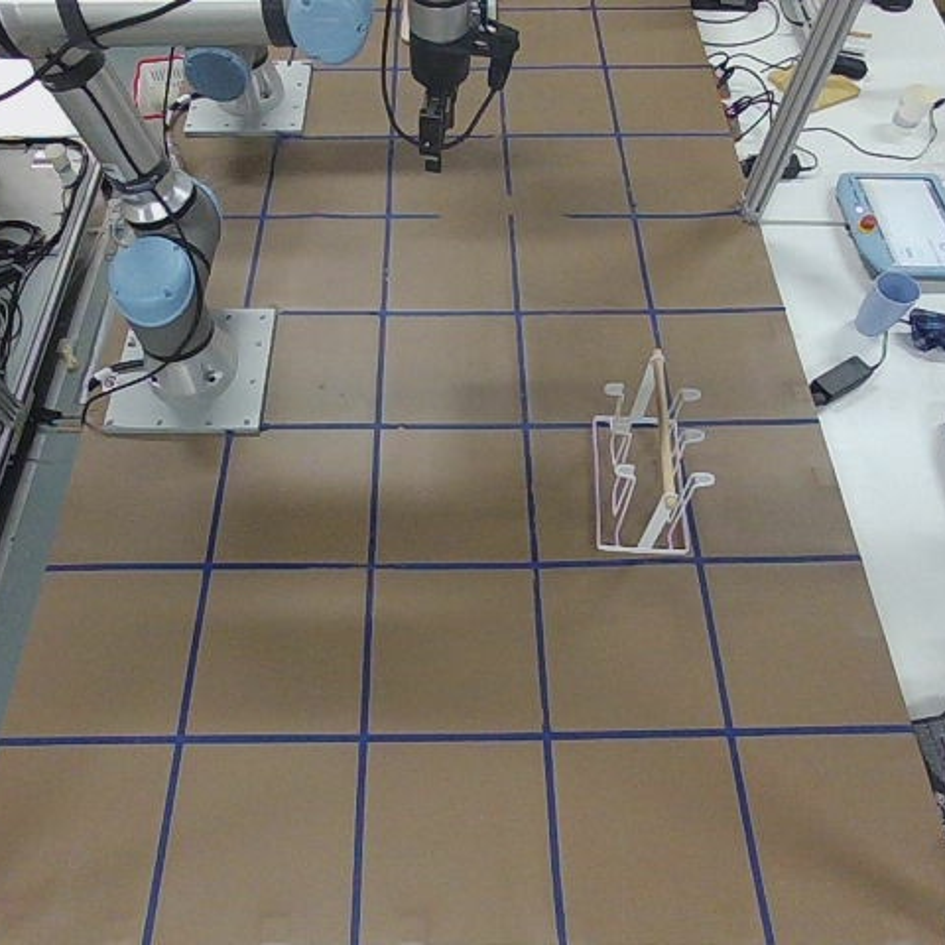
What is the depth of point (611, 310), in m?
1.298
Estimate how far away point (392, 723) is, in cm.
95.3
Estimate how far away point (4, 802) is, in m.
0.909
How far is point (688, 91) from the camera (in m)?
1.618
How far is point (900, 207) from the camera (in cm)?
150.2
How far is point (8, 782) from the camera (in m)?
0.919
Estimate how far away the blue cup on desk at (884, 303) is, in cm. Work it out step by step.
Real size: about 13.0 cm
Endpoints: (860, 331), (909, 275)
Size in the image = sqrt((909 - 860)^2 + (331 - 275)^2) = 74 px
Focal length: about 730 px
Distance = focal length * real size / size in the image = 730 * 13.0 / 74 = 128.2 cm
